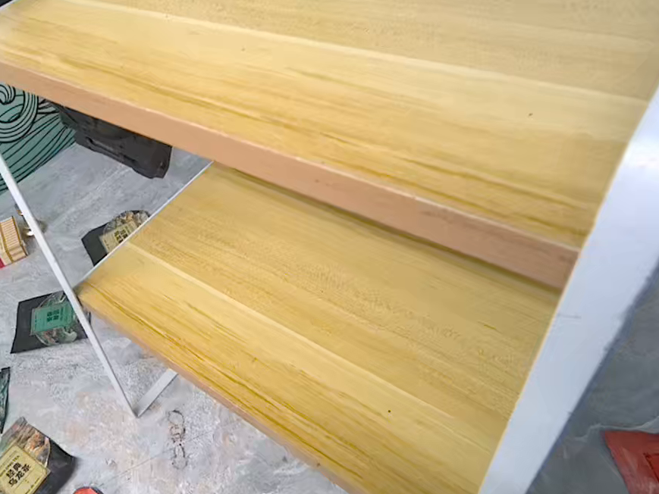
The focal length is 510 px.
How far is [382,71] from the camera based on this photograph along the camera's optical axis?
0.586ft

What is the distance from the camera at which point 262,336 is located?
1.027 ft

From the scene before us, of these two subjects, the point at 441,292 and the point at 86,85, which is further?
the point at 441,292

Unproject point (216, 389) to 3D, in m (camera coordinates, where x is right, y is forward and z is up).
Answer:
(-0.065, 0.285, -0.077)

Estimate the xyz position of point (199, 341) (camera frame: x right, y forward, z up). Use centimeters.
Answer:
(-8.0, 30.6, -5.5)

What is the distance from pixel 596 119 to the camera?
0.521 feet

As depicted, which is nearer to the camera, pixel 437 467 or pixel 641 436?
pixel 437 467

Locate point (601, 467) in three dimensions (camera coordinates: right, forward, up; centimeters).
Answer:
(19.7, 44.6, -15.9)

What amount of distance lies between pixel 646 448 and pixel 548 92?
38.0cm

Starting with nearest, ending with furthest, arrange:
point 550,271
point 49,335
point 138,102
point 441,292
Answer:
1. point 550,271
2. point 138,102
3. point 441,292
4. point 49,335

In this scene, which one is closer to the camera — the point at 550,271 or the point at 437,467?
the point at 550,271

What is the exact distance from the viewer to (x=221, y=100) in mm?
172

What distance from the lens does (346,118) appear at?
162 mm

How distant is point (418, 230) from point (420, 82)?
52mm

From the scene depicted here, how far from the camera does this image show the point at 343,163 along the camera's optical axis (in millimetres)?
148

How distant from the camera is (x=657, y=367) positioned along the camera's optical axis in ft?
1.678

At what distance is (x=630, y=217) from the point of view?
0.114m

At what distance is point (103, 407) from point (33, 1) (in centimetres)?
33.4

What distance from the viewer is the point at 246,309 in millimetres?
326

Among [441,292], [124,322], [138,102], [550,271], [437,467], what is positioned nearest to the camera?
[550,271]

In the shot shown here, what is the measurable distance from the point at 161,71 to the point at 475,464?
8.75 inches

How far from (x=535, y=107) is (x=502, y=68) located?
0.020 m

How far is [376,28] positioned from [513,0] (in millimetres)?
45
